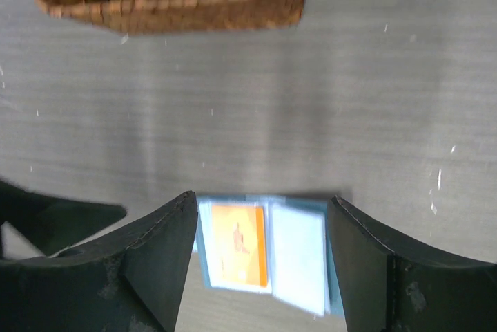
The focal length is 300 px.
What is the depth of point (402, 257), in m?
0.072
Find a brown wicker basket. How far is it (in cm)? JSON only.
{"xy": [130, 16], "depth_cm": 21.6}
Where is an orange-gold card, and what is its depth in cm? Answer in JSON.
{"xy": [238, 219], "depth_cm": 29.0}
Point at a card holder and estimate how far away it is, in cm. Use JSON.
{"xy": [262, 245], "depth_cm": 28.8}
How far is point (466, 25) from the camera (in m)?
0.214
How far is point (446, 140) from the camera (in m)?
0.234
